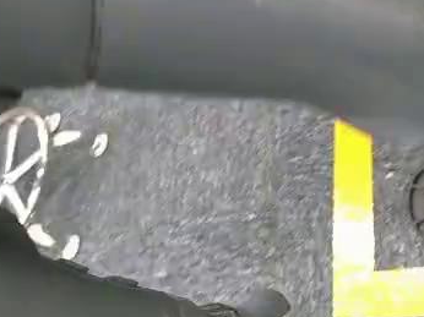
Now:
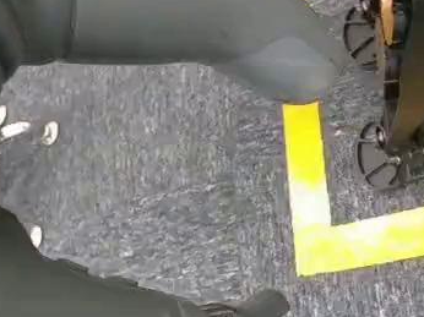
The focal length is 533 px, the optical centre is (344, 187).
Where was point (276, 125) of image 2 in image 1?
[326, 161]
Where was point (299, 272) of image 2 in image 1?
[336, 315]
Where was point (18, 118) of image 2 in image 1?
[71, 126]
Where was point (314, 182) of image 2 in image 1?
[359, 224]
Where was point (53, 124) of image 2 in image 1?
[103, 136]
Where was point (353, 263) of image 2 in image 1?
[393, 313]
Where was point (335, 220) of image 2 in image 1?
[378, 265]
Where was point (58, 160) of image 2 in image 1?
[103, 173]
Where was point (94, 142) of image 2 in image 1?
[141, 158]
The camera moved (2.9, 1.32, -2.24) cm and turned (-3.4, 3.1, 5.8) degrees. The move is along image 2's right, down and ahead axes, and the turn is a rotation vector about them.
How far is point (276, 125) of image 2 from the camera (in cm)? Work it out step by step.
Same point in image 1: (326, 161)
Lens distortion: small
Corrected for the turn = (326, 161) rotated by (3.4, -3.1, -5.8) degrees = (293, 133)
Disparity in x = 293 - 276 = 17 px
Pixels from centre = 293 - 344 = -51 px
Depth = (focal length * move right - pixels from centre * move ahead) / disparity = (533 * 2.9 - (-51) * (-2.24)) / 17 = (1545.7 - 114.24) / 17 = 1431.46 / 17 = 84.2 cm
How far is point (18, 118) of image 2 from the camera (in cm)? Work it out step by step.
Same point in image 1: (71, 126)
Lens distortion: small
Corrected for the turn = (71, 126) rotated by (3.4, -3.1, -5.8) degrees = (25, 122)
Disparity in x = 25 - 18 = 7 px, too small to triangulate
Depth by eye ≈ 115.6 cm
